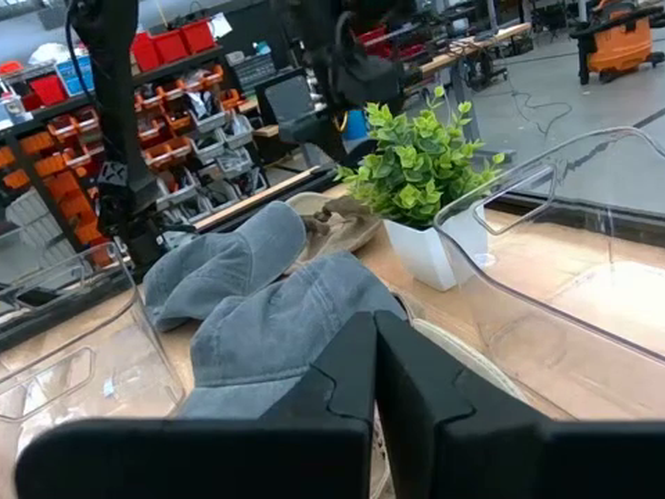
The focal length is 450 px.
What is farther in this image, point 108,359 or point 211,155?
point 211,155

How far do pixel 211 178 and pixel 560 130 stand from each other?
2.49m

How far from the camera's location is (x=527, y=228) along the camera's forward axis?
45.4cm

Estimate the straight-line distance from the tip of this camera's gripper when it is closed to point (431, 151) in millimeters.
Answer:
263

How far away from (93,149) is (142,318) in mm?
2013

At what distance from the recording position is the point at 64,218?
2643mm

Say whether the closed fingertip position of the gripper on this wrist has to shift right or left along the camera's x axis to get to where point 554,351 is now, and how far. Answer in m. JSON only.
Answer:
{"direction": "right", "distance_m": 0.141}

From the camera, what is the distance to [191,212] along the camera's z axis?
8.203 feet

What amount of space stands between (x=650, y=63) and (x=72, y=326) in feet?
15.85

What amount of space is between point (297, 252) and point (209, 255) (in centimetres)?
12.2

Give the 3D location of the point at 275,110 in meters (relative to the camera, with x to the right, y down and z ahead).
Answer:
(-0.324, -0.781, 2.507)

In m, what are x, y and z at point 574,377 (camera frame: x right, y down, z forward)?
(0.150, 0.080, 0.278)

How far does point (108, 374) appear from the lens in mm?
471

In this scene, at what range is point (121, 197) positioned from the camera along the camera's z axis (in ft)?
2.11

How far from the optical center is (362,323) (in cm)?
9.5

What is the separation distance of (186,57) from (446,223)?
2289 millimetres

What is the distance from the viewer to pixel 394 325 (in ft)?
0.31

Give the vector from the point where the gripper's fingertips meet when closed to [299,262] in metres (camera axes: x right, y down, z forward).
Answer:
(-0.047, -0.004, 0.420)

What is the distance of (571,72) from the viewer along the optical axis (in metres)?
4.49

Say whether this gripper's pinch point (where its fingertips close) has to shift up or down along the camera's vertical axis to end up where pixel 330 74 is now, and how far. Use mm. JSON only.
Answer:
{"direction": "up", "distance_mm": 212}

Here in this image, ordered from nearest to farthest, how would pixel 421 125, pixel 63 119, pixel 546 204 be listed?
1. pixel 421 125
2. pixel 546 204
3. pixel 63 119

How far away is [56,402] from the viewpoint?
45.7 centimetres

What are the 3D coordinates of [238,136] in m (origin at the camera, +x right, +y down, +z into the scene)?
(-0.506, -0.609, 2.406)

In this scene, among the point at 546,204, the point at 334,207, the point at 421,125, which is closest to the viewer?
the point at 421,125

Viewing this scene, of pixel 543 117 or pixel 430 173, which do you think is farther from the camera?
pixel 543 117

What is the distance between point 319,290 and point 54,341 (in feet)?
1.57

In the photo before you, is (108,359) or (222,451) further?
(108,359)
